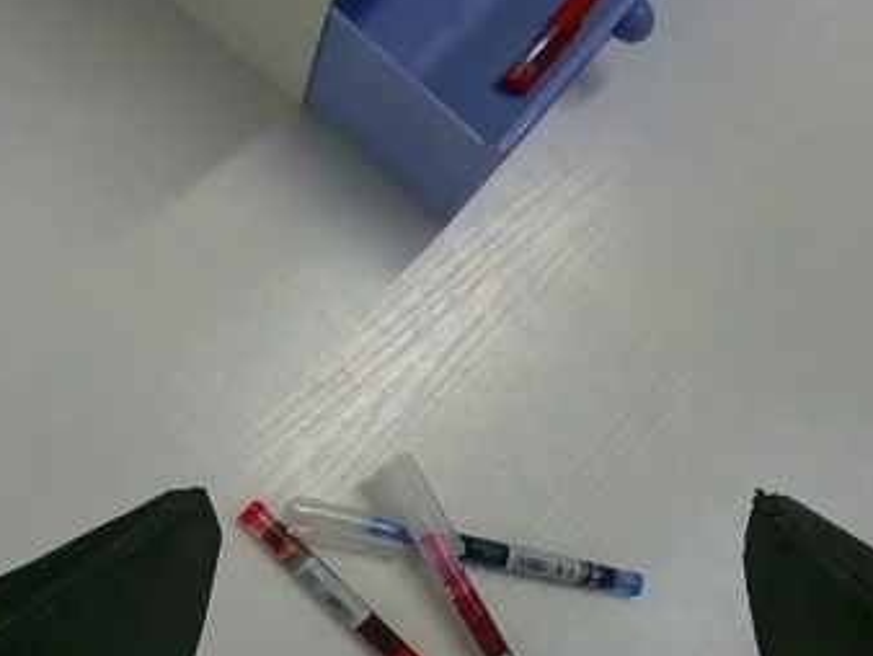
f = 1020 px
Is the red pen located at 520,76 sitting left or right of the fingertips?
Right.

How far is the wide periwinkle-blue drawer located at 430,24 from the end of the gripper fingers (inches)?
12.9in.

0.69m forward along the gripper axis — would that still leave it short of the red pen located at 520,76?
No.

